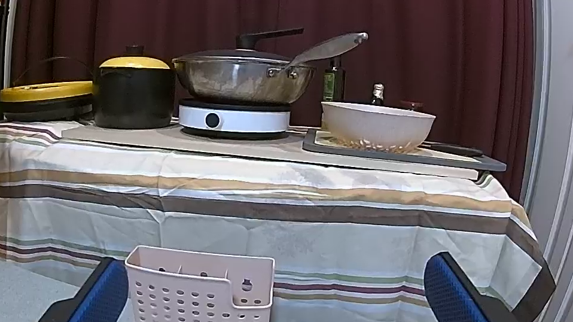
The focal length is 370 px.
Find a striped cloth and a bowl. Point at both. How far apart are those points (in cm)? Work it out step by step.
Striped cloth: pixel (352, 239), depth ≈ 58.7 cm
Bowl: pixel (382, 128), depth ≈ 63.3 cm
Difference across the image ≈ 19.7 cm
Depth difference = 63.3 - 58.7 = 4.6 cm
Straight-line distance = √(difference across the image² + depth difference²) = √(19.7² + 4.6²) = 20.2 cm
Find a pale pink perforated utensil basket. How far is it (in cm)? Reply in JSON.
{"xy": [199, 307], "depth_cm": 41.5}
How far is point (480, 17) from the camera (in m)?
0.867
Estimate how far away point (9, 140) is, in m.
0.713
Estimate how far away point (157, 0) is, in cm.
108.8
